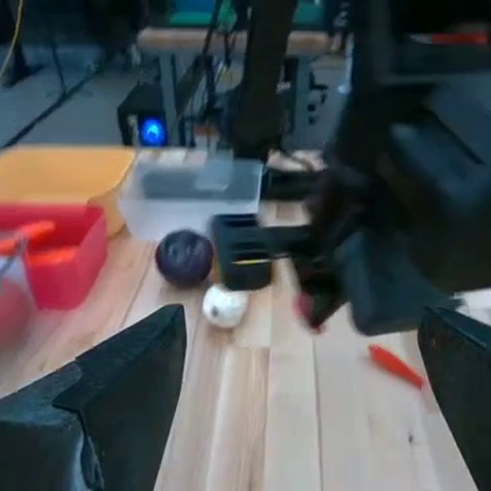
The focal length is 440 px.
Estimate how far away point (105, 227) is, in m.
0.551
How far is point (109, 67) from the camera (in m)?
4.118
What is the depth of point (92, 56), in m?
3.996
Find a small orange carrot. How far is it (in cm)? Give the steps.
Location: (383, 356)
Opposite edges: (368, 348), (422, 384)
Size in the image = sqrt((422 - 368)^2 + (384 - 348)^2) = 65 px
Actual size: about 5.9 cm
Depth = focal length * actual size / size in the image = 440 * 5.9 / 65 = 39.9 cm
